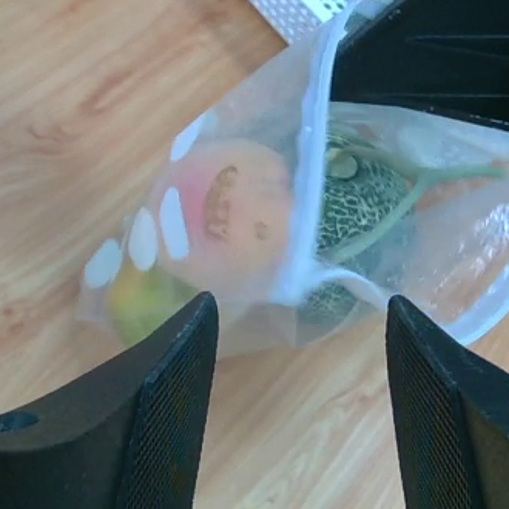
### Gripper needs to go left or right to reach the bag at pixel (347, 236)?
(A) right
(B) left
A

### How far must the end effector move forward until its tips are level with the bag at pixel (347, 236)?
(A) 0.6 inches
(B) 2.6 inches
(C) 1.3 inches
B

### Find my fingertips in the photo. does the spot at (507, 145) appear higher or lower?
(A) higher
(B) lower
A

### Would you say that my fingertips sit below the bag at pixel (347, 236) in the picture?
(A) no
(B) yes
B

